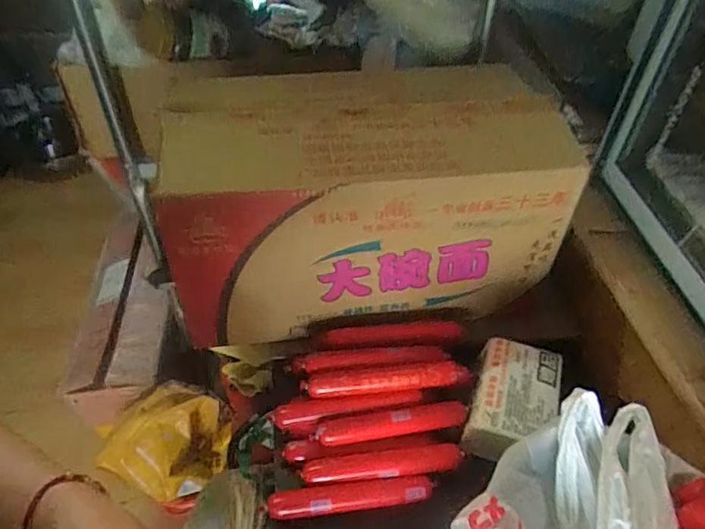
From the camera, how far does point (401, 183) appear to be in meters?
0.51

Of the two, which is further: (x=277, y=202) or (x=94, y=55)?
(x=94, y=55)

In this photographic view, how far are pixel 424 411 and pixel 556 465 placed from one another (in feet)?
0.51

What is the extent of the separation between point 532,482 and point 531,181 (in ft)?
0.91

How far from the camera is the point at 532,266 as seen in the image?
0.62m

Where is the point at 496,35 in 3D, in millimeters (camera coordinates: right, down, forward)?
(213, -337, 778)

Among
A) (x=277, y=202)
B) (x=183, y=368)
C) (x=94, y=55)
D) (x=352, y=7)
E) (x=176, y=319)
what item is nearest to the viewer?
(x=277, y=202)

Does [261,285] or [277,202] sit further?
[261,285]

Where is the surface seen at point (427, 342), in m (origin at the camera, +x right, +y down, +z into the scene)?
(0.087, 0.091, 0.614)

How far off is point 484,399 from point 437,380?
0.05 m

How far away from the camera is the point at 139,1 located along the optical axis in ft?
2.96

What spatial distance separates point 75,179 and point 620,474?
196.8 centimetres

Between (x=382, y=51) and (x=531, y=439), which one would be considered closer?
(x=531, y=439)

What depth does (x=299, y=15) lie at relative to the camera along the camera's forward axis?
2.546 ft

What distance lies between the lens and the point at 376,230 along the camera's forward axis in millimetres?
550

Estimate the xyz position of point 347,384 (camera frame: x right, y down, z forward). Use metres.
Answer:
(-0.005, 0.133, 0.582)

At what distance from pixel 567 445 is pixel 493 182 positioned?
0.816 feet

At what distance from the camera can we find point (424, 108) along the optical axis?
1.861 feet

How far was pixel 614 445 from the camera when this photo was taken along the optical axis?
1.475ft

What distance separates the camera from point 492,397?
570 millimetres

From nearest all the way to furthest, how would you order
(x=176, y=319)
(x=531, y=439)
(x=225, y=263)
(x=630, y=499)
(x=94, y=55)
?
(x=630, y=499), (x=531, y=439), (x=225, y=263), (x=94, y=55), (x=176, y=319)

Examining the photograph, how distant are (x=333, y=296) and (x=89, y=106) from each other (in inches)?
26.48

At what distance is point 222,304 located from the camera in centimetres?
62.0
